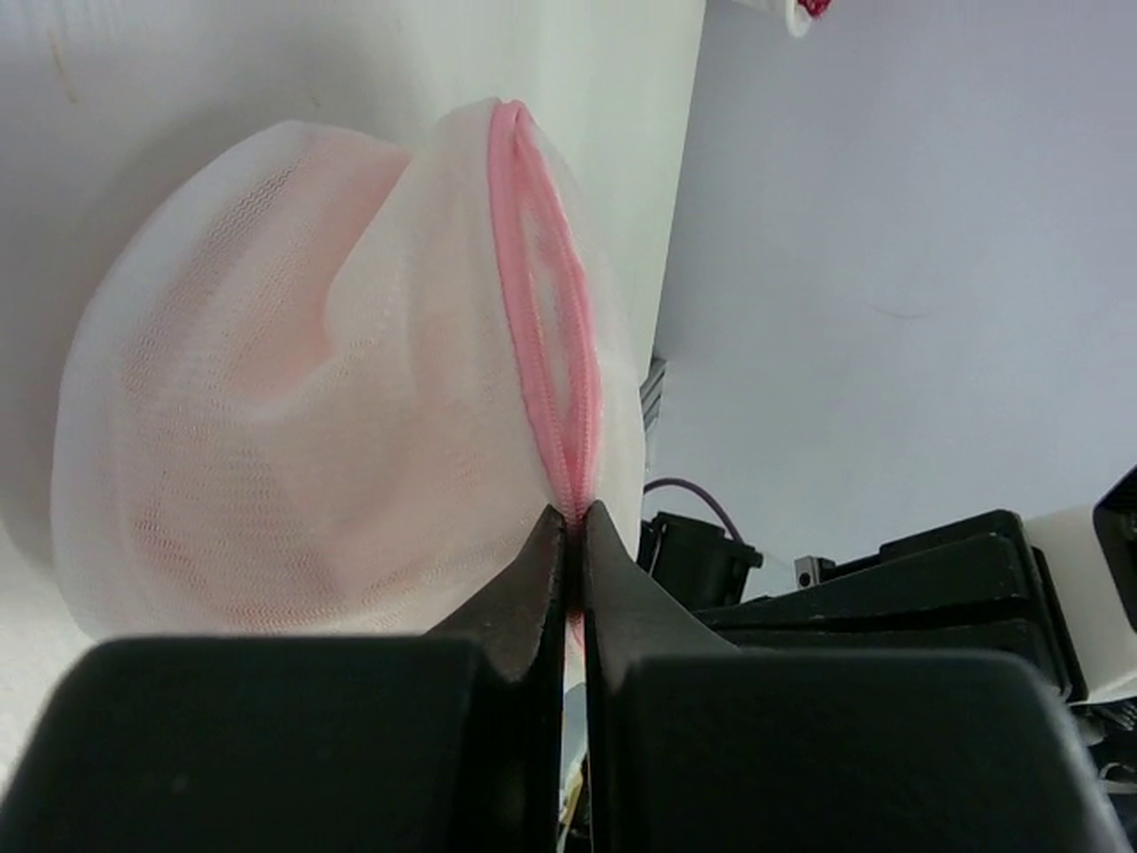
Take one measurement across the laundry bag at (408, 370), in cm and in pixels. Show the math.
True span ≈ 12.5 cm
Endpoints: (62, 407), (627, 347)
Span in the image = √((627 - 62)² + (407 - 347)²) = 568 px
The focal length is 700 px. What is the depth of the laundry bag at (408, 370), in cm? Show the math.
Depth = focal length × true span / span in the image = 700 × 12.5 / 568 = 15.4 cm
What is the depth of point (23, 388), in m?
0.15
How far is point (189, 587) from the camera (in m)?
0.16
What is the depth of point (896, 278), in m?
0.69
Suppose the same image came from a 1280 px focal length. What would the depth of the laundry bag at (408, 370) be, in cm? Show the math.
Depth = focal length × true span / span in the image = 1280 × 12.5 / 568 = 28.2 cm
